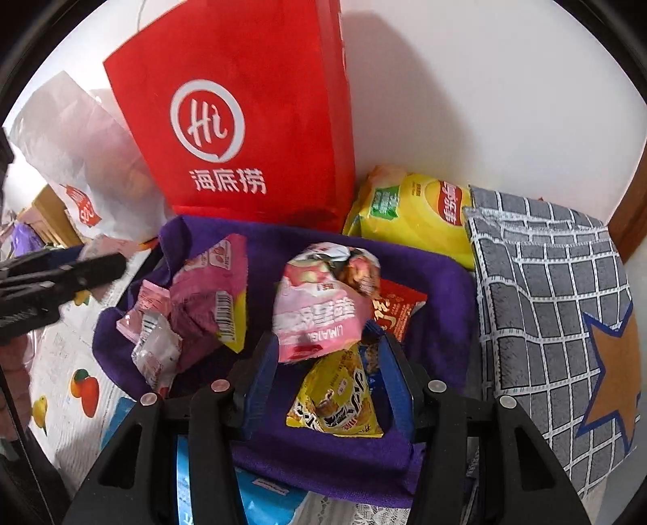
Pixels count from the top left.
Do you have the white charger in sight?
no

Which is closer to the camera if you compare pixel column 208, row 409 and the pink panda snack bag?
pixel column 208, row 409

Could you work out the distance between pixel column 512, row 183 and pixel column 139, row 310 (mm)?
461

